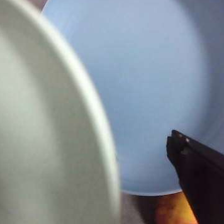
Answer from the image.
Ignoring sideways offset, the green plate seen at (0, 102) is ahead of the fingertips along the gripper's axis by 6 cm.
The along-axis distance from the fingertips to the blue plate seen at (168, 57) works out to 11 cm.
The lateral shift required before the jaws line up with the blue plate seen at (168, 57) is 8 cm to the right.
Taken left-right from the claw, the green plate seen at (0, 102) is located 5 cm to the left.
